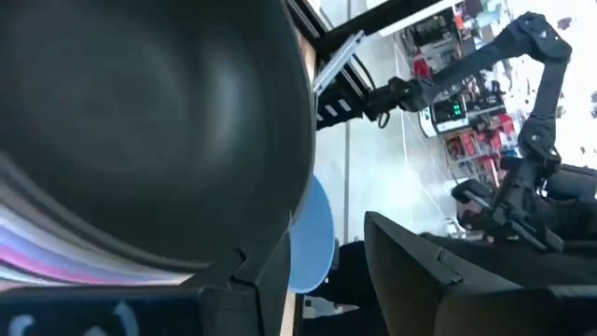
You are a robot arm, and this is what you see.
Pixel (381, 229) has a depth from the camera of 88 mm.
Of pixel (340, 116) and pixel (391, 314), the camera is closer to pixel (391, 314).
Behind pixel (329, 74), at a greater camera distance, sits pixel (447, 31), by 4146 mm.
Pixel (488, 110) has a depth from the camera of 4914 mm.
